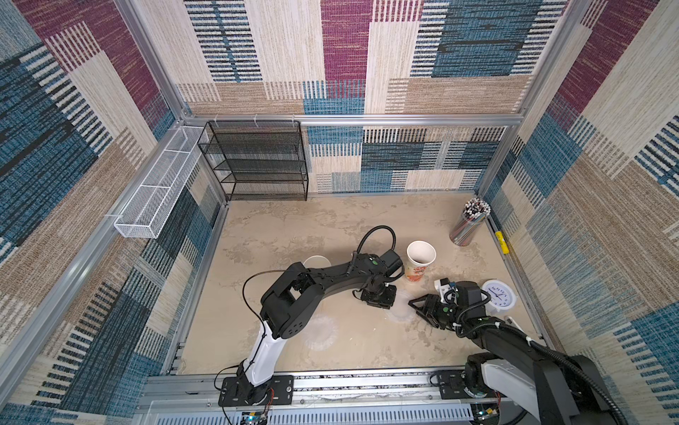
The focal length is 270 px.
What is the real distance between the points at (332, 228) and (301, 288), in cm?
56.7
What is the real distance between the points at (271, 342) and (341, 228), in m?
0.624
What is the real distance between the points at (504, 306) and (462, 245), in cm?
26.1
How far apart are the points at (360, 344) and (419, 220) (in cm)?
56.2
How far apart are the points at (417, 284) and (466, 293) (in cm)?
24.2
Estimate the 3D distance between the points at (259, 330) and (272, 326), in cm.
35.4
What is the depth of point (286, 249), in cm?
105.1
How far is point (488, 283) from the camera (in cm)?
91.4
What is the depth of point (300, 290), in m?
0.572
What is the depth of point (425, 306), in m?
0.801
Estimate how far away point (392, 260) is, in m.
0.753
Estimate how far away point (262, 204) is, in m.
1.204
